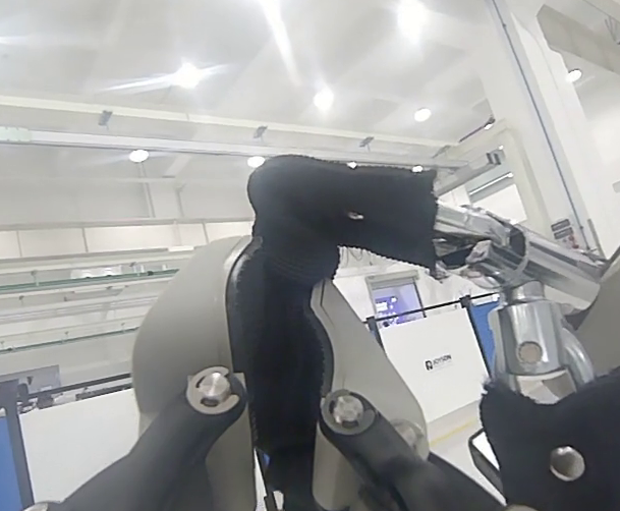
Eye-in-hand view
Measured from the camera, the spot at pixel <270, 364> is 0.113 m away.
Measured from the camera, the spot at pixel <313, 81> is 5.771 m away.
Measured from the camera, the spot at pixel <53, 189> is 5.312 m away.
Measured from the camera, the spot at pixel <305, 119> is 5.995 m away.
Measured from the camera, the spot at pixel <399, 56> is 6.008 m away.
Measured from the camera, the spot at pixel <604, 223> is 5.768 m away.
